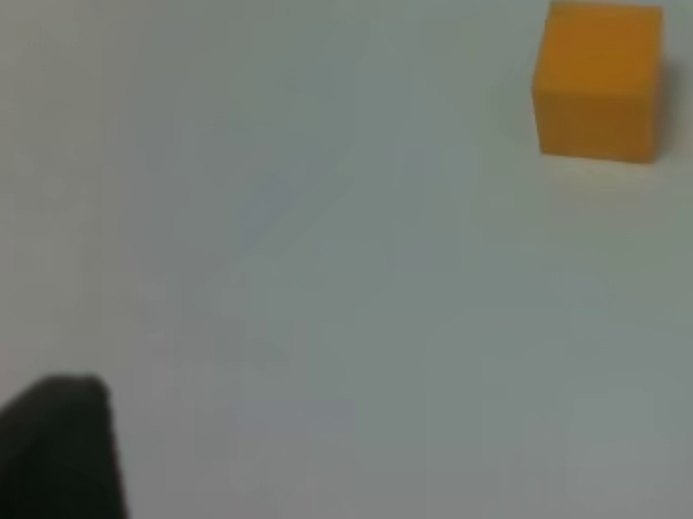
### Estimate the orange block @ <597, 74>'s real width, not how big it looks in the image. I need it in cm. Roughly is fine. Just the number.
4

